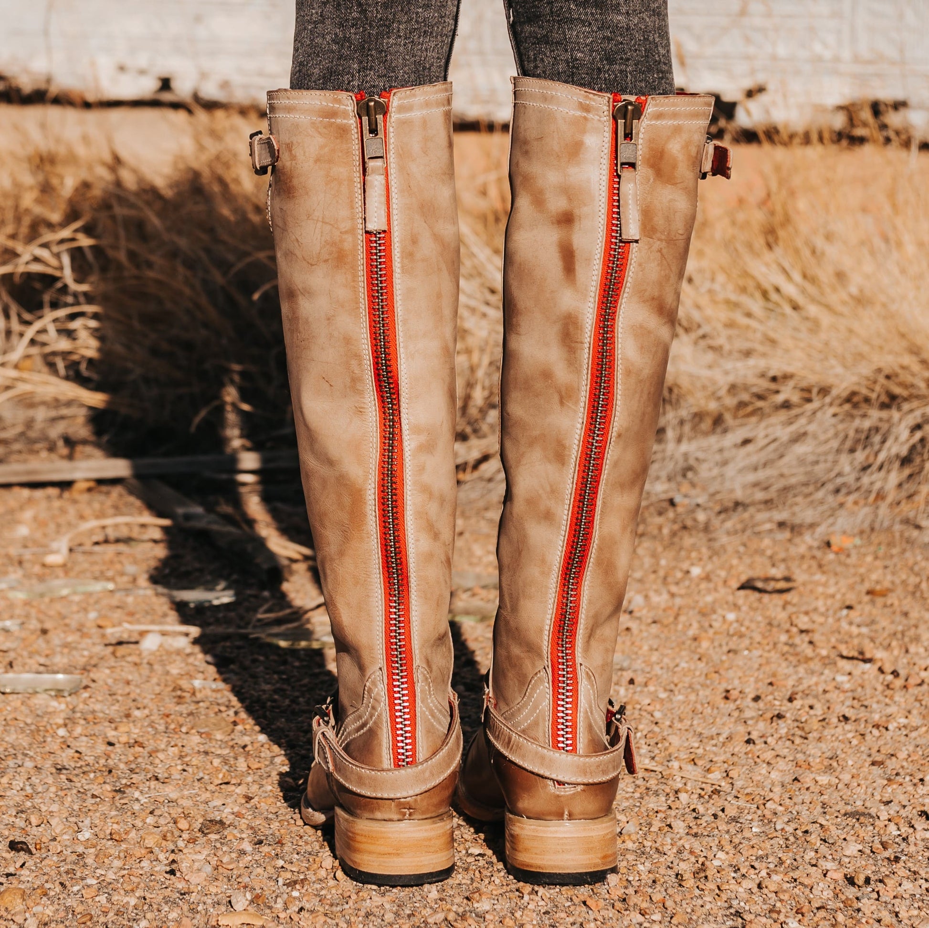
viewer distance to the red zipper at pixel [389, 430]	815 millimeters
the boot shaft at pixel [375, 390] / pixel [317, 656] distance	413 millimeters
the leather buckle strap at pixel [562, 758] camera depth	836 millimeters
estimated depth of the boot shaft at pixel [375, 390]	810 millimeters
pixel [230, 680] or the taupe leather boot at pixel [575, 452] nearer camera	the taupe leather boot at pixel [575, 452]
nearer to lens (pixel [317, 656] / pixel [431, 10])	pixel [431, 10]
